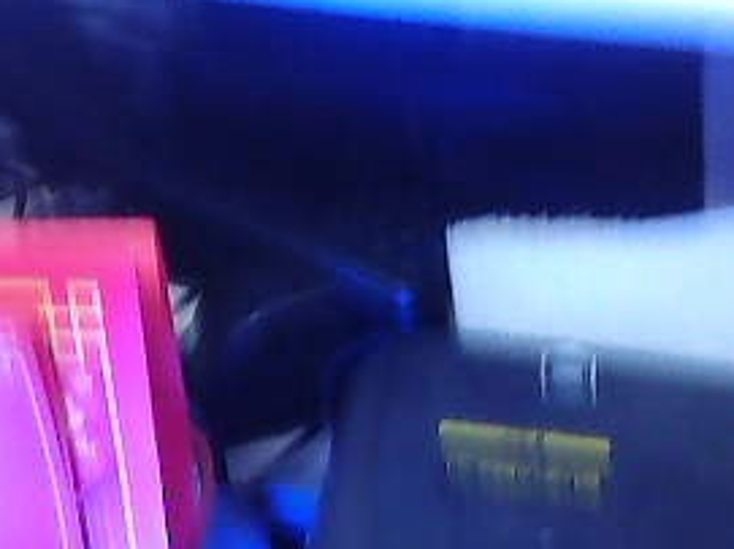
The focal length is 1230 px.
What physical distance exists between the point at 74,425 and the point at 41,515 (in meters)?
0.05

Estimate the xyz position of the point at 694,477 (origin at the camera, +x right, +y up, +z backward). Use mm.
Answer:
(130, -81, -489)

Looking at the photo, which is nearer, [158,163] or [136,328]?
[136,328]

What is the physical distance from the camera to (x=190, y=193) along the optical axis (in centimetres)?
73.1

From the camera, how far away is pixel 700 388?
0.53 meters

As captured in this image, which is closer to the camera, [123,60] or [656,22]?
[656,22]

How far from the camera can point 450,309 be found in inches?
22.83

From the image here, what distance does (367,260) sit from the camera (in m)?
0.69

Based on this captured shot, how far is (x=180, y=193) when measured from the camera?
0.73m

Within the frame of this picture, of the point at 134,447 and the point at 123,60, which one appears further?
the point at 123,60

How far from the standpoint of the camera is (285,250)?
0.70 meters

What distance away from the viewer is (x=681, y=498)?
480mm

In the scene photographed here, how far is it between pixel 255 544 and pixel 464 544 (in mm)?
156

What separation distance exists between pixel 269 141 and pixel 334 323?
0.15m

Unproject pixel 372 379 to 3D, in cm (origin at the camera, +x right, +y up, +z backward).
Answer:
(0.2, -4.4, -51.7)

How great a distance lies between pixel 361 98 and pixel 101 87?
0.573 ft

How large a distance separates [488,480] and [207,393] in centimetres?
26.9

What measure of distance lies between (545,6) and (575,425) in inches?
6.50

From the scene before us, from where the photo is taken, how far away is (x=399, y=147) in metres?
0.75

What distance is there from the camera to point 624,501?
476 millimetres

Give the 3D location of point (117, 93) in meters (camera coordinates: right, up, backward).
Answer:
(-0.159, 0.115, -0.794)
